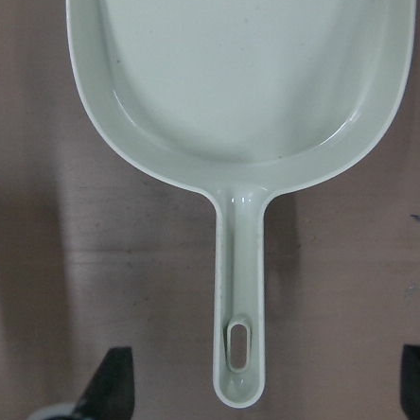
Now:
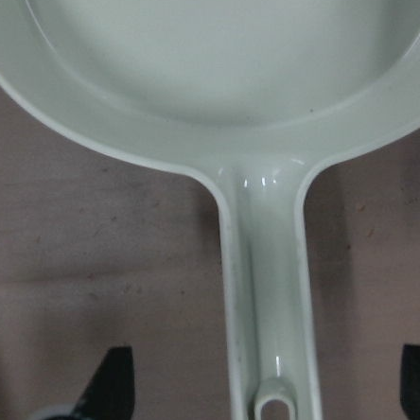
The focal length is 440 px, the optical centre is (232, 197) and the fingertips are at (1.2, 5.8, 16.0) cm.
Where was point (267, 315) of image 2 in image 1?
[239, 278]
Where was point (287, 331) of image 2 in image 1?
[249, 289]
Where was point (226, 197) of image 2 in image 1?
[221, 207]
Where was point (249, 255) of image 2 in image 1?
[231, 242]
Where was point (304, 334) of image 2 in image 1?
[258, 289]
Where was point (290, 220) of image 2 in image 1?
[256, 224]
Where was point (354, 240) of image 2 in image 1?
[303, 242]
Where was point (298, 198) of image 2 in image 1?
[261, 211]
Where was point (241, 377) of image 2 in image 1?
[221, 310]
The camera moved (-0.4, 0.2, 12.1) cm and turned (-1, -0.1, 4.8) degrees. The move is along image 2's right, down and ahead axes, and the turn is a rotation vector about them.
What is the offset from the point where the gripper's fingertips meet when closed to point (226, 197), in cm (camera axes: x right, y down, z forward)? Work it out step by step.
In image 1: (221, 207)
Lens distortion: small
Without the rotation = (221, 207) rotated by (1, 0.1, -4.8) degrees = (222, 200)
Shift in x = 222 - 226 = -4 px, too small to triangulate
Depth: about 15.3 cm
Right of the camera = (x - centre x) * depth / focal length = (226 - 232) * 15.3 / 440 = -0.2 cm
Down from the camera = (y - centre y) * depth / focal length = (197 - 197) * 15.3 / 440 = 0.0 cm
From the fingertips = (right, down, depth) - fingertips = (-0.2, 0.0, 15.3) - (1.2, 5.8, 16.0) = (-1.4, -5.8, -0.7) cm
Between the fingers? no
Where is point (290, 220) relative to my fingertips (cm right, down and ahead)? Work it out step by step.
In image 1: (256, 224)
Lens distortion: small
Without the rotation = (256, 224) rotated by (1, 0.1, -4.8) degrees = (259, 214)
Shift in x = 259 - 290 = -31 px
Pixels from centre = 259 - 232 = 27 px
Depth = (focal length * move right - pixels from centre * move ahead) / shift = (440 * (-0.4) - 27 * 12.1) / (-31) = (-176 - 326.7) / (-31) = -502.7 / (-31) = 16.2 cm
Right of the camera = (x - centre x) * depth / focal length = (290 - 232) * 16.2 / 440 = 2.1 cm
Down from the camera = (y - centre y) * depth / focal length = (220 - 197) * 16.2 / 440 = 0.8 cm
From the fingertips = (right, down, depth) - fingertips = (2.1, 0.8, 16.2) - (1.2, 5.8, 16.0) = (0.9, -5.0, 0.2) cm
Between the fingers? no
